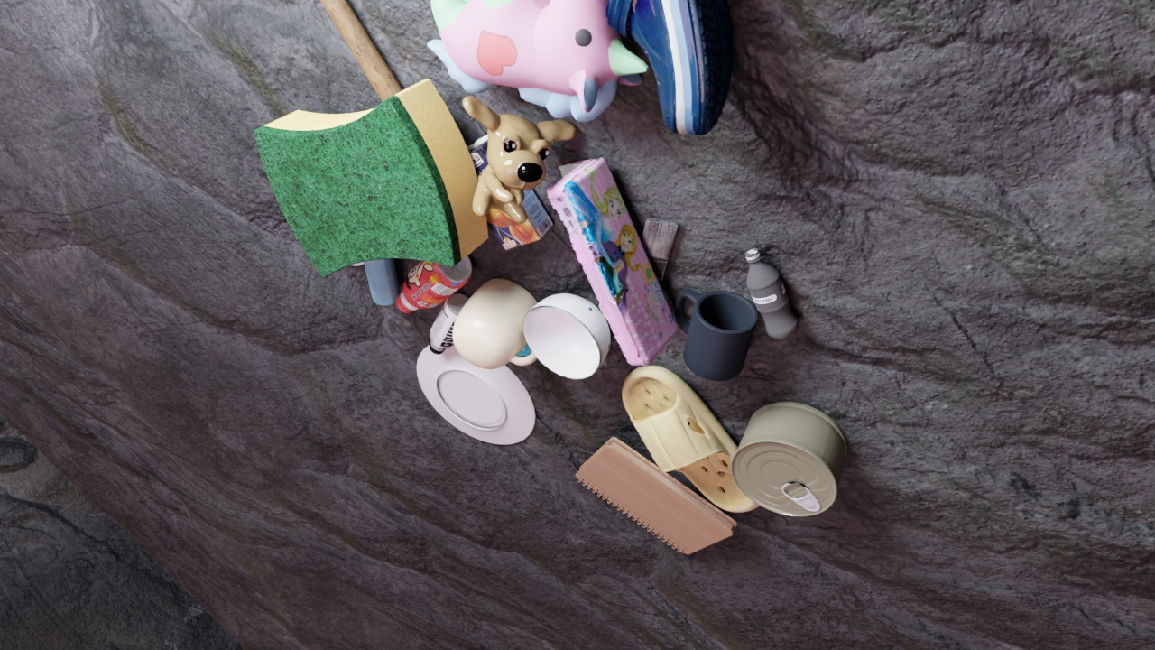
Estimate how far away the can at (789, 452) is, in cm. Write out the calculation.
Edges: (732, 459), (845, 459)
Actual span parallel to the image plane ≈ 13.9 cm
Span in the image = 845 − 732 = 113 px
Focal length ≈ 830 px
Distance = focal length × actual span ÷ span in the image = 830 × 13.9 ÷ 113 = 102.1 cm
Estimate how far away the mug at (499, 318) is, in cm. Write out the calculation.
Edges: (516, 283), (472, 364)
Actual span parallel to the image plane ≈ 12.1 cm
Span in the image = √((516 − 472)² + (364 − 283)²) = 92 px
Distance = focal length × actual span ÷ span in the image = 830 × 12.1 ÷ 92 = 109.2 cm
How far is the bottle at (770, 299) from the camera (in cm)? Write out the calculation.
Edges: (747, 250), (787, 336)
Actual span parallel to the image plane ≈ 10.4 cm
Span in the image = √((787 − 747)² + (336 − 250)²) = 95 px
Distance = focal length × actual span ÷ span in the image = 830 × 10.4 ÷ 95 = 90.9 cm
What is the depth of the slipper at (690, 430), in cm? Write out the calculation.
Edges: (632, 370), (740, 512)
Actual span parallel to the image plane ≈ 23.6 cm
Span in the image = √((740 − 632)² + (512 − 370)²) = 178 px
Distance = focal length × actual span ÷ span in the image = 830 × 23.6 ÷ 178 = 110.0 cm
